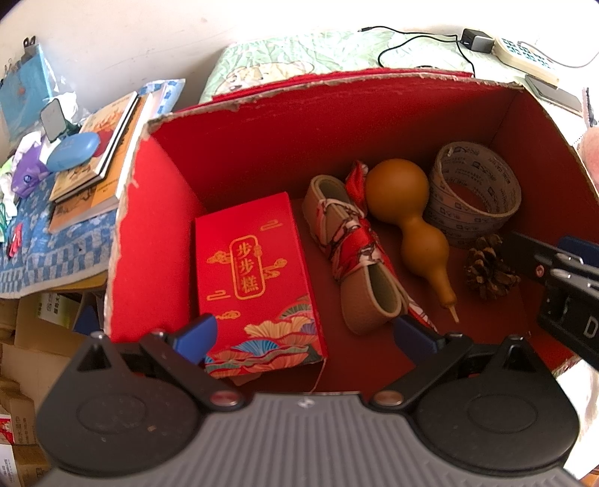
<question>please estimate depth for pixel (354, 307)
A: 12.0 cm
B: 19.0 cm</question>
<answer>B</answer>
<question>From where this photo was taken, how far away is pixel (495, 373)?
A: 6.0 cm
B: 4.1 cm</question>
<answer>A</answer>
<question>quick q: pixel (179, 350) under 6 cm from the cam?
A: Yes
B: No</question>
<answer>B</answer>
